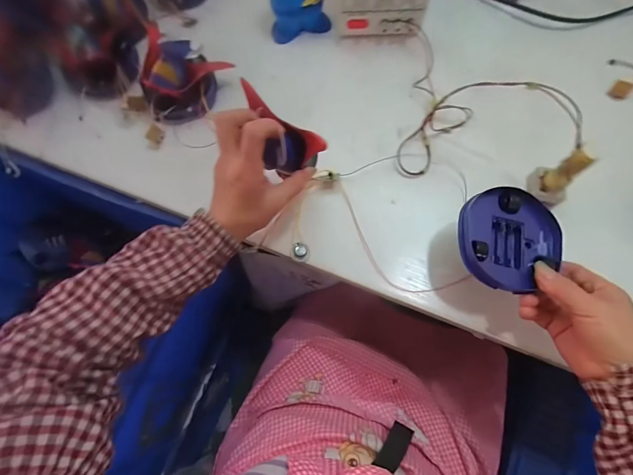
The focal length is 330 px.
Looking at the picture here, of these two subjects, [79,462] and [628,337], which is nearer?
[79,462]

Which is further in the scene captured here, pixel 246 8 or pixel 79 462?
pixel 246 8

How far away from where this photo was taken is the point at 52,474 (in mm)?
208

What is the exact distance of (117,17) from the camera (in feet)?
1.698

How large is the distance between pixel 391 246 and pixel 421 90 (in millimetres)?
236

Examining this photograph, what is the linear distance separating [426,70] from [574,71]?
0.208m

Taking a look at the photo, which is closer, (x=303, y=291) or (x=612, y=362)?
(x=612, y=362)

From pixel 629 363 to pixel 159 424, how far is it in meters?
0.642

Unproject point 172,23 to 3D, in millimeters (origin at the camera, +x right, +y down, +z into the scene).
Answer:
(-232, -344, 542)

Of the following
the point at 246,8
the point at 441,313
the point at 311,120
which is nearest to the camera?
the point at 441,313

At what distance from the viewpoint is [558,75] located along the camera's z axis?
0.474 m

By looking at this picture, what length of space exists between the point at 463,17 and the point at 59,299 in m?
0.645

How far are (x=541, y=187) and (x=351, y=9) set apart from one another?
353 millimetres

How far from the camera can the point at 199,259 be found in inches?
12.29

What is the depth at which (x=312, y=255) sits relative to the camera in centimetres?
41.8

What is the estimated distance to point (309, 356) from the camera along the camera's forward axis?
0.521m

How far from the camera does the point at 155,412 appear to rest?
535mm

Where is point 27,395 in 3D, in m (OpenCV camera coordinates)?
(-0.201, 0.110, 0.231)

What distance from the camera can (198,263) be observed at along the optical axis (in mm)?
312

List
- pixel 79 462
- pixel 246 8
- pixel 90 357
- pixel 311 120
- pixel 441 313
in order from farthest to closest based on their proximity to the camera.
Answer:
pixel 246 8, pixel 311 120, pixel 441 313, pixel 90 357, pixel 79 462

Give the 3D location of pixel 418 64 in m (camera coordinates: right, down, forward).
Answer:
(0.152, -0.258, 0.498)

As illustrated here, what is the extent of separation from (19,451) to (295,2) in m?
0.574

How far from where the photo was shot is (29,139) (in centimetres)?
49.1
